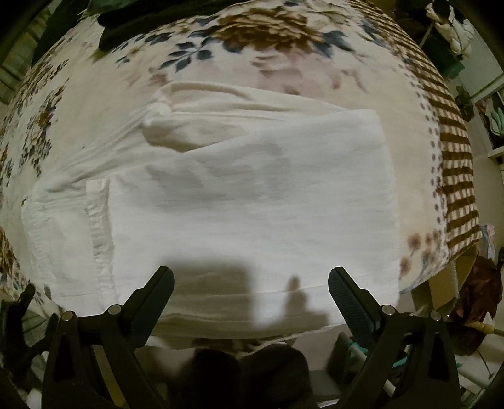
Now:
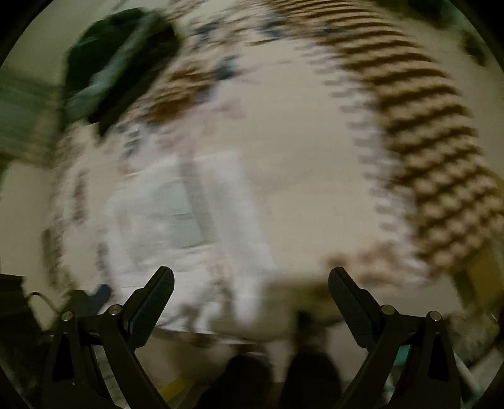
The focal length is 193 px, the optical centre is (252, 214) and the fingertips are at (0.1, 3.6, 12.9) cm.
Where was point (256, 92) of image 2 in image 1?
[373, 78]
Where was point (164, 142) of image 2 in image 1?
[259, 69]
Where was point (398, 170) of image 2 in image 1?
[444, 184]
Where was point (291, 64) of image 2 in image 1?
[395, 72]
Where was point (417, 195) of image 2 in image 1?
[449, 204]
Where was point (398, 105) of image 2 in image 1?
[448, 141]
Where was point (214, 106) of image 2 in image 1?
[334, 64]
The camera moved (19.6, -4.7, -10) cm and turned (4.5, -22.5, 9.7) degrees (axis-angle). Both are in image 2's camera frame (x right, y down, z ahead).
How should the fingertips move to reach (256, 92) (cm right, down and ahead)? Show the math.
Same point in image 1: (373, 78)
Lens distortion: too large to triangulate
Estimated depth: about 22.8 cm
Right of the camera: about 0.6 cm
Down from the camera: about -16.8 cm
Offset = (right, down, depth) - fingertips = (0.6, -16.8, 22.8) - (0.1, 3.6, 12.9) = (0.5, -20.4, 9.9) cm
If I closed now, would that point be between the fingertips? no
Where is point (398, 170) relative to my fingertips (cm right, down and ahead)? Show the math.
Same point in image 1: (444, 184)
Lens distortion: too large to triangulate
Estimated depth: about 16.4 cm
Right of the camera: about 16.1 cm
Down from the camera: about -5.0 cm
Offset = (right, down, depth) - fingertips = (16.1, -5.0, 16.4) - (0.1, 3.6, 12.9) = (16.0, -8.6, 3.5) cm
If I closed now, would that point be between the fingertips? no
